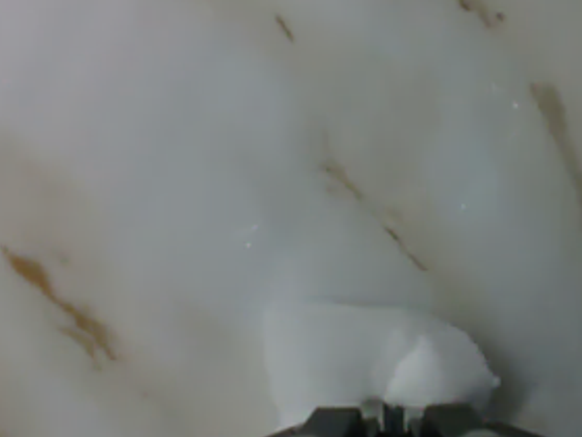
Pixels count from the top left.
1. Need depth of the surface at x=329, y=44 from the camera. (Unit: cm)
In this image, the depth of the surface at x=329, y=44 is roughly 26.0 cm.
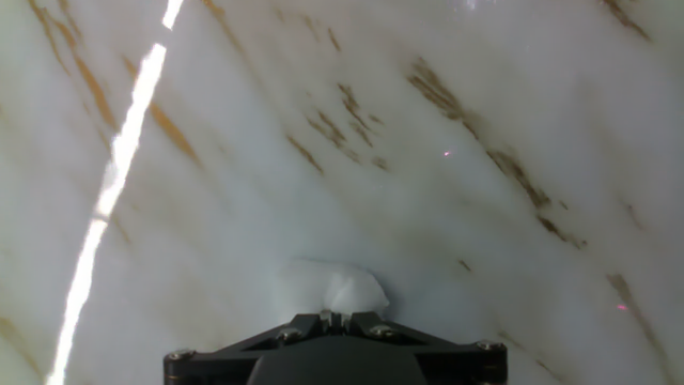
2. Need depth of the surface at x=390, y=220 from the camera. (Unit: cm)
In this image, the depth of the surface at x=390, y=220 is roughly 25.8 cm.
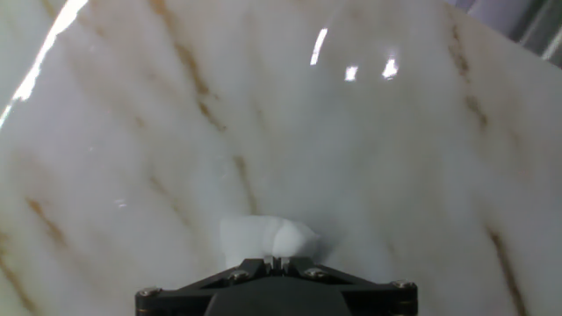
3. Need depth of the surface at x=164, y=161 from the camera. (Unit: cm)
In this image, the depth of the surface at x=164, y=161 is roughly 28.3 cm.
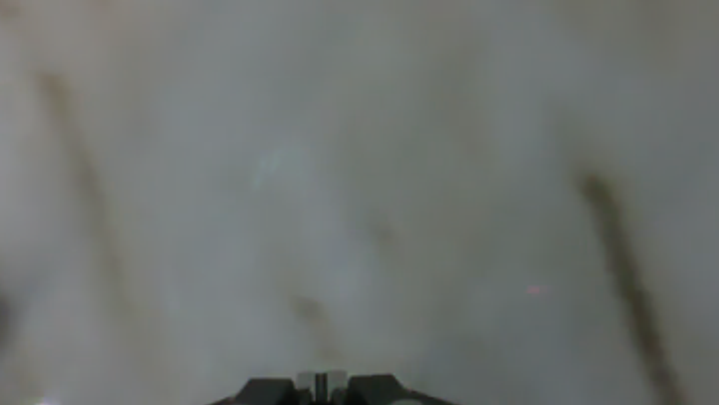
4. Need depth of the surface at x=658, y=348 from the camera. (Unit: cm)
In this image, the depth of the surface at x=658, y=348 is roughly 29.7 cm.
